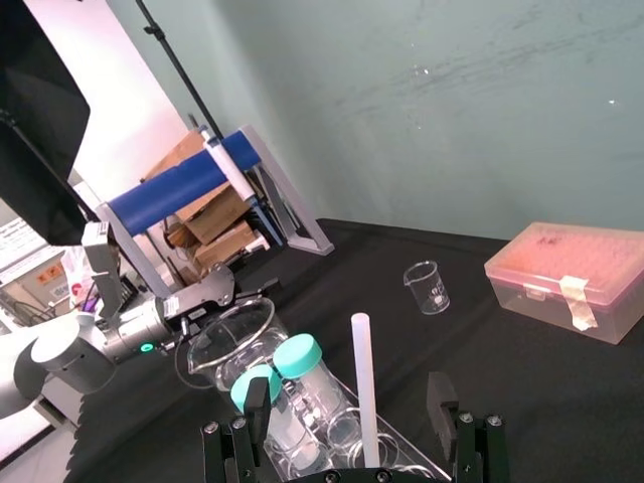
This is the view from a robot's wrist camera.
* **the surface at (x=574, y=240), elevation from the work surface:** 5.6 centimetres
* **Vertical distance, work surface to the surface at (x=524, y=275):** 5.4 centimetres
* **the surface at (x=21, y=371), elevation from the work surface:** 15.4 centimetres
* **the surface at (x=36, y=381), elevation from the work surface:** 12.9 centimetres
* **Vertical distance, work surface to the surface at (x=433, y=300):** 1.9 centimetres
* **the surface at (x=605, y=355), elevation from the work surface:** 0.0 centimetres
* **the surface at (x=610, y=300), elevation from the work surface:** 4.8 centimetres
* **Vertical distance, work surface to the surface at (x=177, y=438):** 0.0 centimetres
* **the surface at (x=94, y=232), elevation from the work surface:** 25.5 centimetres
